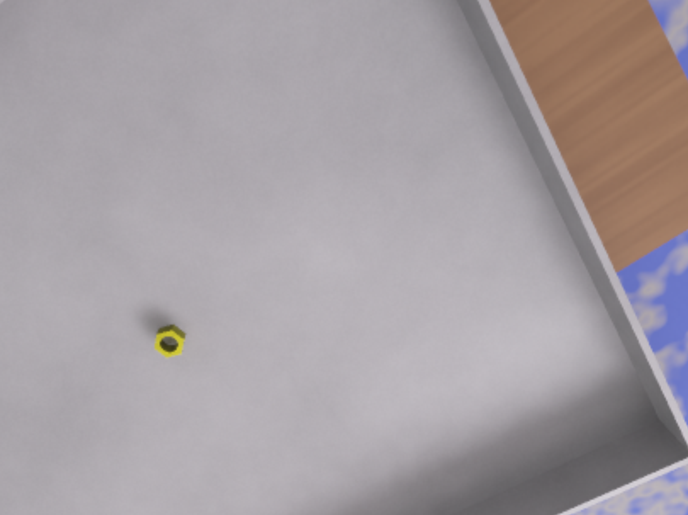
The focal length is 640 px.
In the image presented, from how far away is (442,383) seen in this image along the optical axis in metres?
0.238

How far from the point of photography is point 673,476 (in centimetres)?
26.8

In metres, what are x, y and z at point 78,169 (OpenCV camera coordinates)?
(-0.084, -0.028, 0.196)

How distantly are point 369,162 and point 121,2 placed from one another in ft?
0.285

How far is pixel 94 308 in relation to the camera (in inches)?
8.42

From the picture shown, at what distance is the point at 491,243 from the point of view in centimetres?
22.0

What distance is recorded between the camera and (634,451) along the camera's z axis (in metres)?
0.246

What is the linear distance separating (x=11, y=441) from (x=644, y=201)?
0.785ft

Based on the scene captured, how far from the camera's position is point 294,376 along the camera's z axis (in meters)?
0.231

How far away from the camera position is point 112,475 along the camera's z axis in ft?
0.786

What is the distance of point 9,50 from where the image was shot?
0.597 ft

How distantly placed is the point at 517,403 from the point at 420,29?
136 millimetres

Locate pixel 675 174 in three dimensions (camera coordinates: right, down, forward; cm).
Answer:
(10.4, -2.6, 22.1)

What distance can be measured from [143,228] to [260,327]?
5.3 centimetres
